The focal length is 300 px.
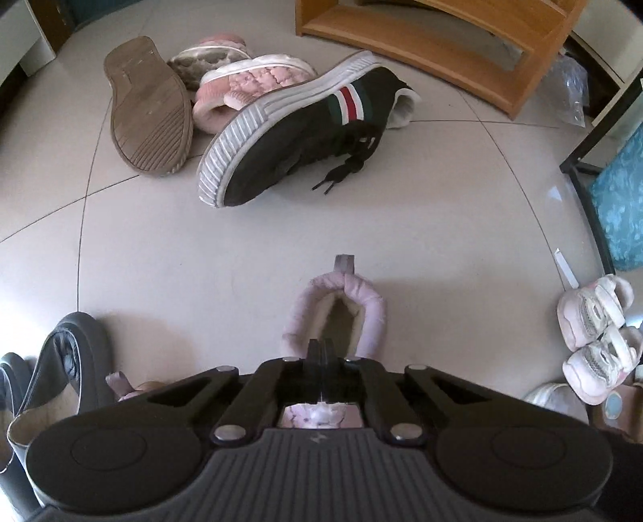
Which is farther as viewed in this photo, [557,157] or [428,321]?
[557,157]

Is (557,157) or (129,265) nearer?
(129,265)

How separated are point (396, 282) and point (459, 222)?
0.111 metres

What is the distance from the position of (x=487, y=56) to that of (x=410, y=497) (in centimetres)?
73.6

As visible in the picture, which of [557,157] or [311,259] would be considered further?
[557,157]

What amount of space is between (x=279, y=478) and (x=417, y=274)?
265 millimetres

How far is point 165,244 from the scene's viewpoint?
11.25 inches

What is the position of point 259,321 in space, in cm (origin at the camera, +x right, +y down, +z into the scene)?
(-5.4, 4.5, 26.6)

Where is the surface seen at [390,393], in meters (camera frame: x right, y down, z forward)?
(0.020, 0.033, 0.074)

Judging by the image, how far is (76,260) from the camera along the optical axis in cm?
27.5

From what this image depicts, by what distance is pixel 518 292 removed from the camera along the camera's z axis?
11.22 inches

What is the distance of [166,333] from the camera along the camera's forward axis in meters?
0.257

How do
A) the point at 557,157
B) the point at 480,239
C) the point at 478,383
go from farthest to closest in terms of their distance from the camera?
the point at 557,157, the point at 480,239, the point at 478,383

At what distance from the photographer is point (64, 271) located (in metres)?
0.270

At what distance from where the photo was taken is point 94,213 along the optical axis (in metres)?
0.295

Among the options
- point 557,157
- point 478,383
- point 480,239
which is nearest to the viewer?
point 478,383

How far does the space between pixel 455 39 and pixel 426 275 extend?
57.5 centimetres

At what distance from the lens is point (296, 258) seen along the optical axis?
11.26 inches

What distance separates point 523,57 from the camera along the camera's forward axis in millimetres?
339

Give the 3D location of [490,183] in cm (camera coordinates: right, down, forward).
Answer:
(22.8, -11.7, 33.1)

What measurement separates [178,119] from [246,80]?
9.0 centimetres

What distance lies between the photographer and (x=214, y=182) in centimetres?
22.2

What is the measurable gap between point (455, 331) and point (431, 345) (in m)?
0.030
